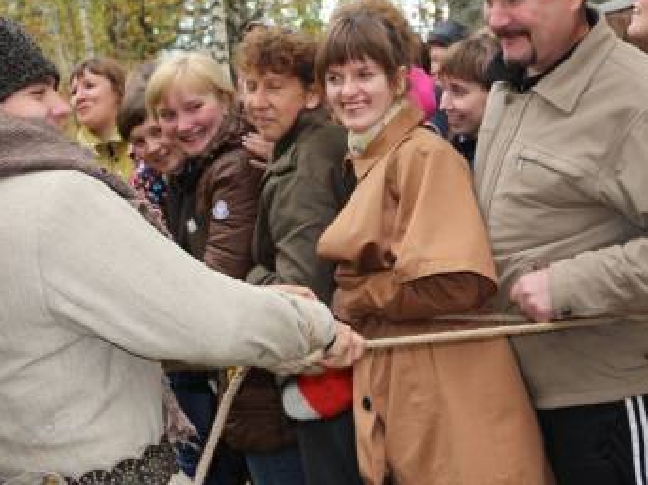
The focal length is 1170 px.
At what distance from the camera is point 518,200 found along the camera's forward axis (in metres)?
3.16

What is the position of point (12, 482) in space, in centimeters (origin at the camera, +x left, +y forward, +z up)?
(64, 240, -49)

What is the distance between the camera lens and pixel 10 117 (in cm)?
234

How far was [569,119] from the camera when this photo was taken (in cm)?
308

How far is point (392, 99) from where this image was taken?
3.42 metres

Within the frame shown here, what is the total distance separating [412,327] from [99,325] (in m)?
1.22

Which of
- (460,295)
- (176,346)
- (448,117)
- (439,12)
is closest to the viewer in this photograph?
(176,346)

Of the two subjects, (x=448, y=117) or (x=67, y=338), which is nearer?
(x=67, y=338)

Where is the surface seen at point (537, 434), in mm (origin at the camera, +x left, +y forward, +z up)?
(-569, 3174, -512)

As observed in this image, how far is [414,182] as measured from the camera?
127 inches

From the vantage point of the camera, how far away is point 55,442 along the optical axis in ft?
7.72

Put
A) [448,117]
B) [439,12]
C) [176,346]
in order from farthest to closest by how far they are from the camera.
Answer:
[439,12], [448,117], [176,346]

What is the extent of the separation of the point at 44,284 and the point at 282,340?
52 cm

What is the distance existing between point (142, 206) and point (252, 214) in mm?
1592

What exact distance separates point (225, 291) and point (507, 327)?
36.0 inches

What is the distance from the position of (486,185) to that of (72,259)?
1.45 metres

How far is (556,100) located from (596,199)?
0.93ft

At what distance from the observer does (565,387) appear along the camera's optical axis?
3.10 meters

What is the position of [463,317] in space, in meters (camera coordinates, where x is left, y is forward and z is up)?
(-0.38, 3.18, -0.20)

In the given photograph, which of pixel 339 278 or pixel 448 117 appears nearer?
pixel 339 278

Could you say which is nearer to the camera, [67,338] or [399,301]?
[67,338]

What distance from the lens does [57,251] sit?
2230 mm

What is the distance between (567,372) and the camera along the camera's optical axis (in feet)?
10.2
